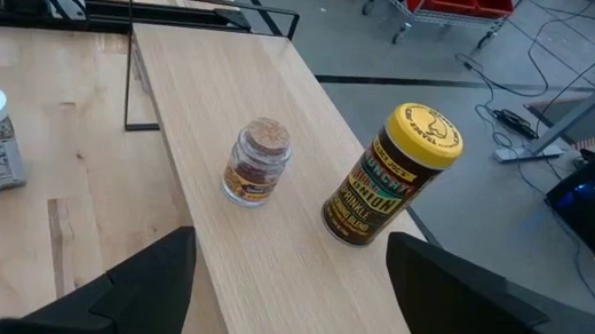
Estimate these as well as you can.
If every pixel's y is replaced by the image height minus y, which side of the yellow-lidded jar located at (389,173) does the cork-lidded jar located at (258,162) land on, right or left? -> Left.
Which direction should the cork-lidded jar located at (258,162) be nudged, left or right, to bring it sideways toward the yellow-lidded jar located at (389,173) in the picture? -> Right.
